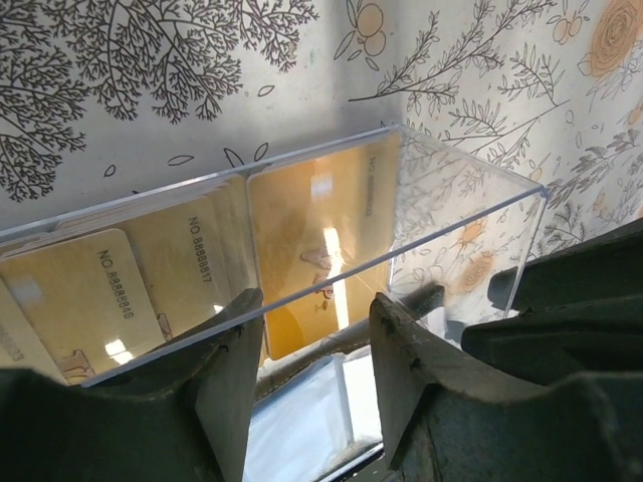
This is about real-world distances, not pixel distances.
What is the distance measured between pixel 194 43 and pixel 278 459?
20.3 centimetres

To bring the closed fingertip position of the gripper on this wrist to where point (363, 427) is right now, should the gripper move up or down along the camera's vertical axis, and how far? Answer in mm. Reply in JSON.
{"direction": "down", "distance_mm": 95}

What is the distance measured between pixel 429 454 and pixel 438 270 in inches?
7.23

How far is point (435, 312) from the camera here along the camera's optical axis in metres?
0.23

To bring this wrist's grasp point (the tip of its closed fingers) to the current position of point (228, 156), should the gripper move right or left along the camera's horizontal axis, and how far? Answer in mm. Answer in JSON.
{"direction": "left", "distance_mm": 26}

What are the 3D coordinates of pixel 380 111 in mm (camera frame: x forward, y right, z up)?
(158, 21, 47)

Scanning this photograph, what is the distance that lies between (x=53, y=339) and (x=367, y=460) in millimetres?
256

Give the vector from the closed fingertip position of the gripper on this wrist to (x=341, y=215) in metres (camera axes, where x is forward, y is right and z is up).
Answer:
(0.013, 0.010, 0.030)

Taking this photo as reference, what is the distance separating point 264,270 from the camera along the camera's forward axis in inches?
6.02

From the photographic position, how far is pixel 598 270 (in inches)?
5.28

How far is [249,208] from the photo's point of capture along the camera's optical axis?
139mm

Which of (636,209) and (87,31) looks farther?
(636,209)

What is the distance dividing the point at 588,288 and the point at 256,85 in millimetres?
122

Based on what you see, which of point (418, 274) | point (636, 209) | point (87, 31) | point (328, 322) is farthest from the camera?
point (636, 209)

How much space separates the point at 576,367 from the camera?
0.12 metres

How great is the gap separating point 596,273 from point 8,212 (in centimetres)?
17.0

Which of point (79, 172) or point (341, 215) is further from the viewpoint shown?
point (341, 215)

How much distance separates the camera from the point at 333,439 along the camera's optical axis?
254 millimetres

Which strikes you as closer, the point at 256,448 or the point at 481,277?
the point at 256,448

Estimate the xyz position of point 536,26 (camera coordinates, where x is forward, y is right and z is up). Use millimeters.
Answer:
(178, 89, 89)

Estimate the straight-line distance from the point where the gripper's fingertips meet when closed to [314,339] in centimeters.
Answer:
5.2

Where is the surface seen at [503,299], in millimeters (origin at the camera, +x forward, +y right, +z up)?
(161, 68, -22)

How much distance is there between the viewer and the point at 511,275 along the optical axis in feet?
0.51

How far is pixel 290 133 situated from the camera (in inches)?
5.61

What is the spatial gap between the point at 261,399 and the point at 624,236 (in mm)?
159

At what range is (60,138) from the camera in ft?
0.35

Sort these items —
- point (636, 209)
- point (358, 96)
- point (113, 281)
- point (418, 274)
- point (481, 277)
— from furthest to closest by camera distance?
point (636, 209)
point (481, 277)
point (418, 274)
point (358, 96)
point (113, 281)
